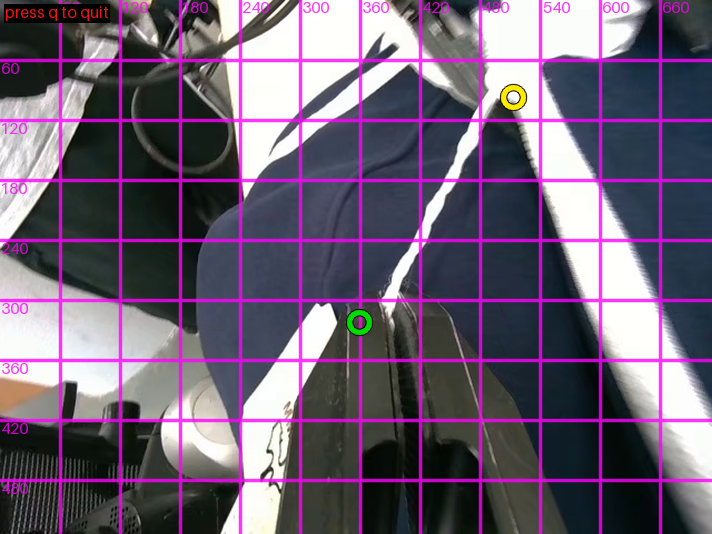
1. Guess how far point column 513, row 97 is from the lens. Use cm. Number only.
11.1
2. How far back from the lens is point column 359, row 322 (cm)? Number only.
7.6
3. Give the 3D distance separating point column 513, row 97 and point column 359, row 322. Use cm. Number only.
7.4
